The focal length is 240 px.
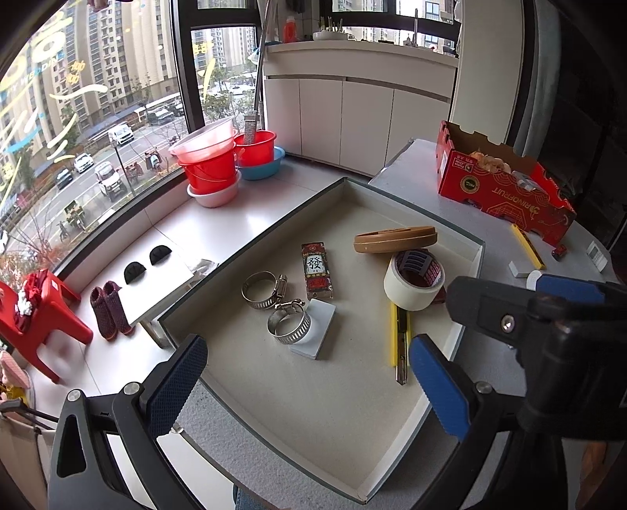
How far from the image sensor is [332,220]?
0.299m

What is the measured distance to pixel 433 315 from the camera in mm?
208

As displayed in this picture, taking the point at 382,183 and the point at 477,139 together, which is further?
the point at 477,139

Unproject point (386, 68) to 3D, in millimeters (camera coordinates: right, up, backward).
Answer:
(381, 960, -812)

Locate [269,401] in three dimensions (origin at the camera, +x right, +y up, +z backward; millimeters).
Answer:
(-29, -102, -164)

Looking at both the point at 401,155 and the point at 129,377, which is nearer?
the point at 401,155

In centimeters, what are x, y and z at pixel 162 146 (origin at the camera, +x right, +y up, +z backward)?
(-86.9, 72.7, -111.0)

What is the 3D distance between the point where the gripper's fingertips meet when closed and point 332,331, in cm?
7.6

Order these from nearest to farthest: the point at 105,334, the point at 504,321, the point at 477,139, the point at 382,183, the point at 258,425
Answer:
1. the point at 504,321
2. the point at 258,425
3. the point at 382,183
4. the point at 477,139
5. the point at 105,334

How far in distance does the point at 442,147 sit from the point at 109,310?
1199mm

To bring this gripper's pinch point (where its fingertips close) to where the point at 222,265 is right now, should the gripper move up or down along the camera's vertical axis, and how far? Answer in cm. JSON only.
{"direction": "up", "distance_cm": 3.7}

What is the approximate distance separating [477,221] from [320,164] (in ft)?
4.596

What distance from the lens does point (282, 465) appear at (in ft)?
0.429

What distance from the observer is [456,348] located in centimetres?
15.4

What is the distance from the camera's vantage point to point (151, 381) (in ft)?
0.218

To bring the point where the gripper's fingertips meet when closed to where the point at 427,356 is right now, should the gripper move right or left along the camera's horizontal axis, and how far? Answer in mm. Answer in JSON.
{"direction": "right", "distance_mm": 50}

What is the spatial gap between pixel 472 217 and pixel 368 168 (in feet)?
3.625

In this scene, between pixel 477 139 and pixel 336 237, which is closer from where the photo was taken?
pixel 336 237

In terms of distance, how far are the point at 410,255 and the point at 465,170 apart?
0.751 feet

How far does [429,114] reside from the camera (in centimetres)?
86.8

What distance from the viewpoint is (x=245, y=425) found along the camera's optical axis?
0.124 metres

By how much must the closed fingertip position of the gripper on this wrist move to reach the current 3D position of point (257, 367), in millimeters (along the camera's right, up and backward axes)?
(-40, -46, -51)

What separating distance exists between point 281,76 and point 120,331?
63.84 inches

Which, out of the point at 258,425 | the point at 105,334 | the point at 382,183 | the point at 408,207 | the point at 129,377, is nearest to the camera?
the point at 258,425

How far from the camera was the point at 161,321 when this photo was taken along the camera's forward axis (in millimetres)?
172

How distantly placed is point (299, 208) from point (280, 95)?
142.6 cm

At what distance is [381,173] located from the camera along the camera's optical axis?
393 mm
